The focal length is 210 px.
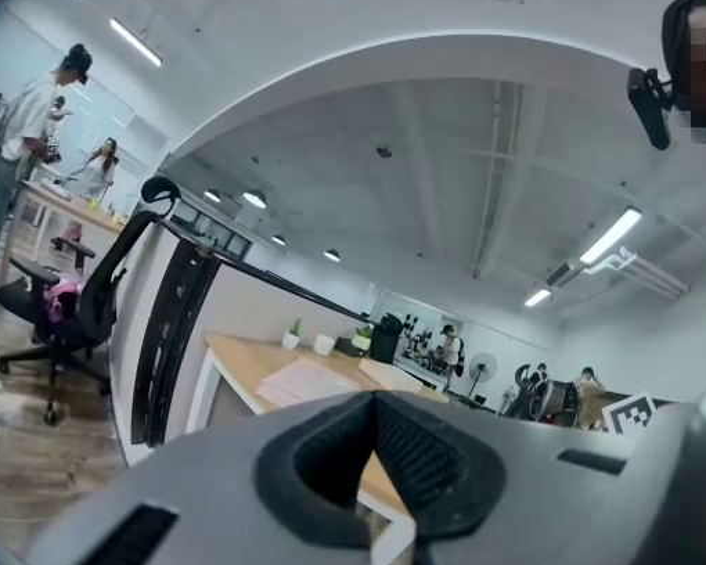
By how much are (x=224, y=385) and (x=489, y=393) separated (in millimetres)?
5857

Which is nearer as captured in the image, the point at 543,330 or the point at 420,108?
the point at 420,108

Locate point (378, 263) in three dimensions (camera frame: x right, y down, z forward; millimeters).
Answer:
(759, -563, 6150)

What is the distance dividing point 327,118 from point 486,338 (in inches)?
234.85

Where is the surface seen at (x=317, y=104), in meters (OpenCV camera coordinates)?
(-0.584, -2.710, 2.626)

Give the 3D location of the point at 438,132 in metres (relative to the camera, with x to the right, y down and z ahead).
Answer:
(1.107, -2.045, 2.324)

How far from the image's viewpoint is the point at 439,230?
443.6 centimetres

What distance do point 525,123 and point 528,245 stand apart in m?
2.548

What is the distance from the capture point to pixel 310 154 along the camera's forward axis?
149.36 inches

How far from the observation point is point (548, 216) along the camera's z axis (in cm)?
232.4

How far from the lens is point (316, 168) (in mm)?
4160

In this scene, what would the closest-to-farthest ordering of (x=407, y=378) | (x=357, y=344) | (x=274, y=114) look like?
(x=407, y=378)
(x=357, y=344)
(x=274, y=114)

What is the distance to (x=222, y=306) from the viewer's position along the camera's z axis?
0.653m

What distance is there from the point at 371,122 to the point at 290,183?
305.1cm

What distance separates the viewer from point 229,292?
665mm

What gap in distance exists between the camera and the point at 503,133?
66.49 inches

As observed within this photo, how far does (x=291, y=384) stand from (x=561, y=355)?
6.438 meters

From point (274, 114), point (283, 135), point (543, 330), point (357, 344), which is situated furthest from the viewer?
point (543, 330)

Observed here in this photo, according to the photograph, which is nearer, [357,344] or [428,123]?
[357,344]

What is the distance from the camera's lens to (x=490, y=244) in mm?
3624

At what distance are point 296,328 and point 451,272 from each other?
18.008 feet

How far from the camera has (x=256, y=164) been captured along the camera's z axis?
4.619 m

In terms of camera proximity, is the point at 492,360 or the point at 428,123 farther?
the point at 492,360
